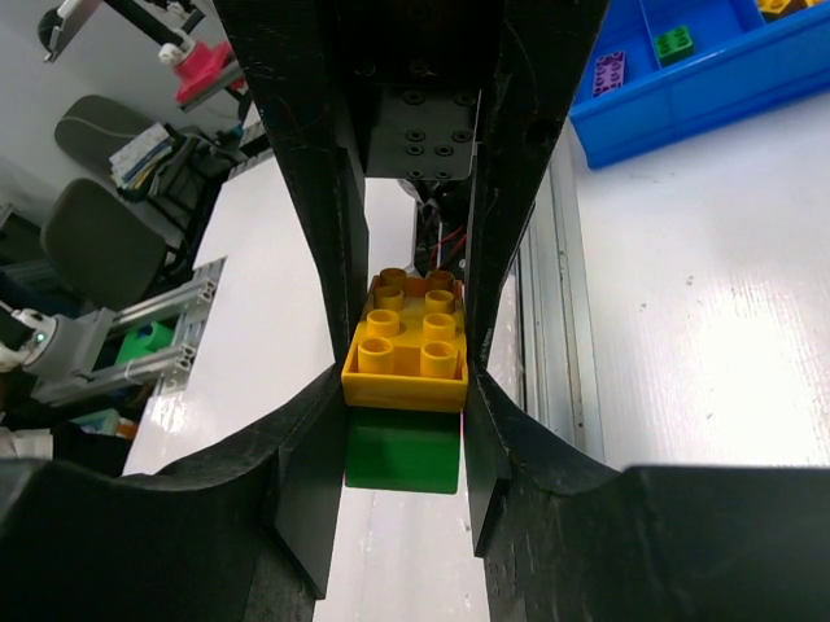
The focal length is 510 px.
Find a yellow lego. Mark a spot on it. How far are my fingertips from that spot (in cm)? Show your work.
Where the fingertips would meet: pixel (406, 373), depth ≈ 14.9 cm
Yellow lego: pixel (407, 353), depth ≈ 13.6 cm
Forward = object depth - fingertip depth = 13.6 - 14.9 = -1.3 cm
Right of the fingertips ≈ 0.1 cm
Down from the fingertips ≈ -0.7 cm
Straight-line distance = √(forward² + right² + down²) = √((-1.3)² + 0.1² + (-0.7)²) = 1.5 cm
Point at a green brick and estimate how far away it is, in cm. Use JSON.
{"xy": [676, 46], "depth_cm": 51.3}
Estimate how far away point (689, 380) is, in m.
0.377
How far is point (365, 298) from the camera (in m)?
0.163
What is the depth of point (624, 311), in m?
0.431
